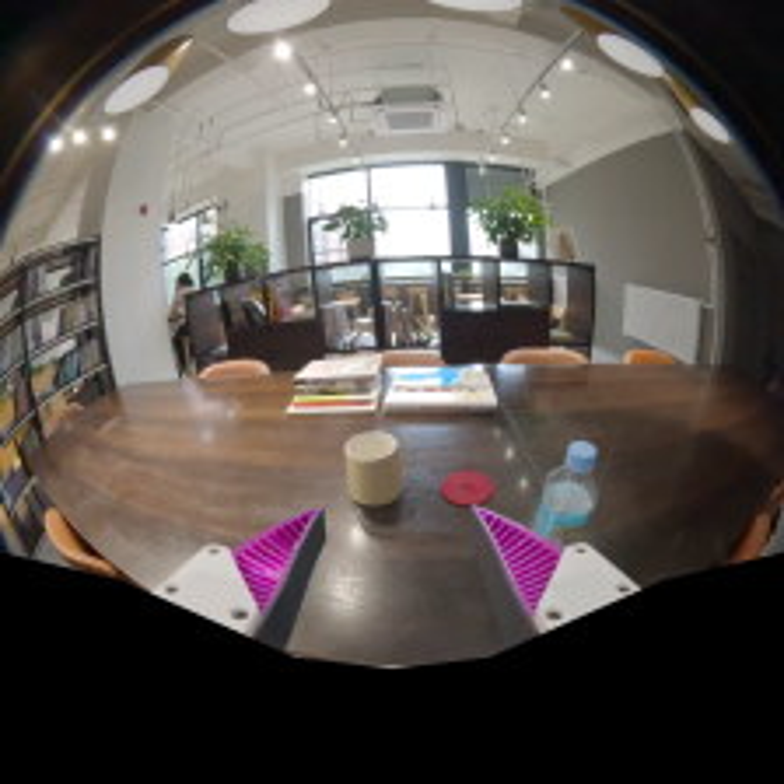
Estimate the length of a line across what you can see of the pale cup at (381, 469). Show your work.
True size ≈ 7.7 cm
Endpoints: (348, 469), (400, 469)
Apparent size = 400 − 348 = 52 px
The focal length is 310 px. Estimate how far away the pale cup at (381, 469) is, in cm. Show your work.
Distance = focal length × true size / apparent size = 310 × 7.7 / 52 = 45.9 cm
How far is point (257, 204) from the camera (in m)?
4.82
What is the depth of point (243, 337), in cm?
194.4
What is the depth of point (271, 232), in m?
5.14
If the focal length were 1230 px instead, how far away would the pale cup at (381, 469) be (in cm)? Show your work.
Distance = focal length × true size / apparent size = 1230 × 7.7 / 52 = 182.1 cm
